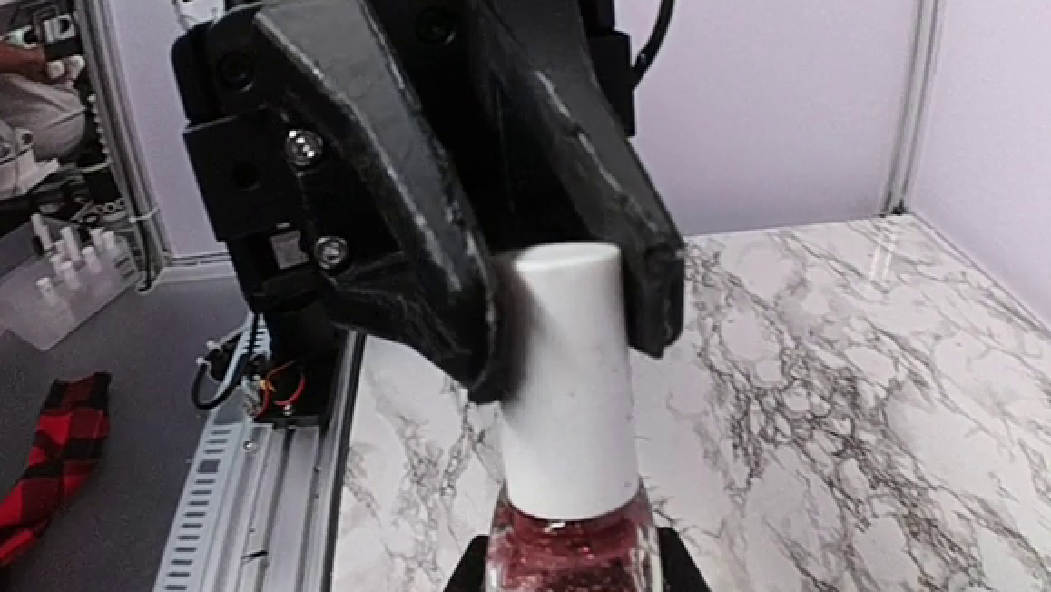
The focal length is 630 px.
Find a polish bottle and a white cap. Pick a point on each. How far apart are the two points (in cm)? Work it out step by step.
Polish bottle: at (574, 565), depth ≈ 6.4 cm
White cap: at (567, 411), depth ≈ 6.9 cm
Gap across the image ≈ 1.7 cm
Depth gap = 6.9 − 6.4 = 0.5 cm
Distance = √(gap across the image² + depth gap²) = √(1.7² + 0.5²) = 1.8 cm
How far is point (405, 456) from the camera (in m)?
0.446
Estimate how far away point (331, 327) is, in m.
0.542
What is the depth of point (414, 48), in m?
0.117
